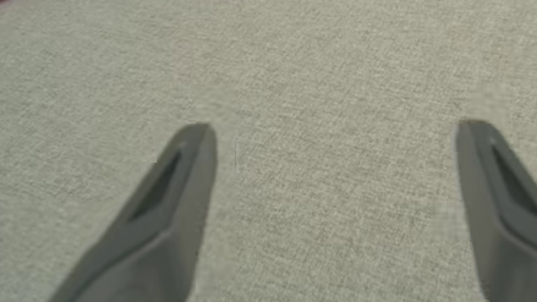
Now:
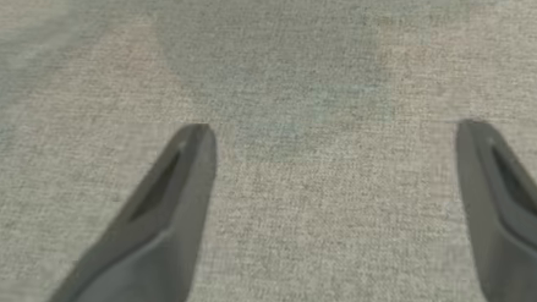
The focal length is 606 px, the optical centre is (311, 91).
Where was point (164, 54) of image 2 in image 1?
hidden
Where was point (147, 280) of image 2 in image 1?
on the gripper
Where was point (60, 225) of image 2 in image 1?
out of view
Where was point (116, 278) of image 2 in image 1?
on the gripper
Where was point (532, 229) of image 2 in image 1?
on the gripper
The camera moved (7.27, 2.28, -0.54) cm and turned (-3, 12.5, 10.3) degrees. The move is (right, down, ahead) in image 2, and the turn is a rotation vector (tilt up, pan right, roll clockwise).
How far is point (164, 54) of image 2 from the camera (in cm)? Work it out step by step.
Same point in image 1: hidden, so can't triangulate
Estimated depth ≈ 25.0 cm
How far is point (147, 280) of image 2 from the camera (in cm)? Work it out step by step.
Same point in image 1: it moves with the camera, so can't triangulate
Estimated depth ≈ 8.0 cm
